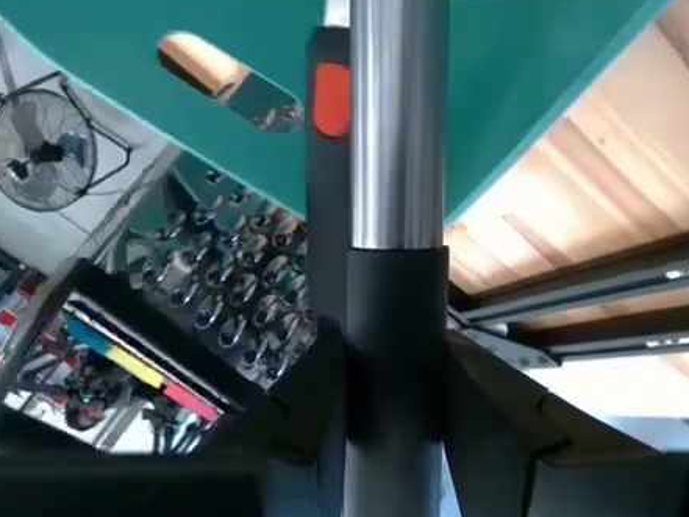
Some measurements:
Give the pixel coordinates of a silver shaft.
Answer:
(x=399, y=124)
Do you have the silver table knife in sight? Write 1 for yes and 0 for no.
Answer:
0
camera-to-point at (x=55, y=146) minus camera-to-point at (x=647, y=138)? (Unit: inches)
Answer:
71.8 inches
